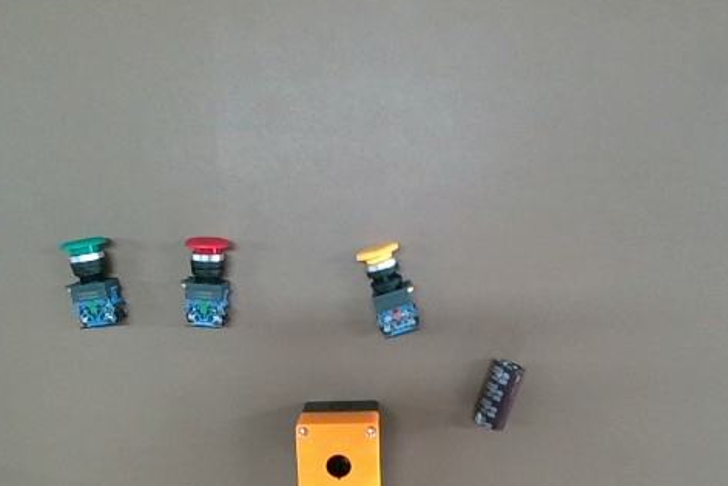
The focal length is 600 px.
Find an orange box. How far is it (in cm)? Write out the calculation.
Location: (337, 434)
Edges: (296, 454), (378, 454)
Span in pixels = 378 − 296 = 82 px
True span ≈ 7.1 cm
Depth = focal length × true span ÷ span in pixels = 600 × 7.1 ÷ 82 = 52.0 cm
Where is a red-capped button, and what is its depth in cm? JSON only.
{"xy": [202, 244], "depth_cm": 52.0}
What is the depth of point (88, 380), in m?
0.568
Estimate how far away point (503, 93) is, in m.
0.520
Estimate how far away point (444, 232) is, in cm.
54.2
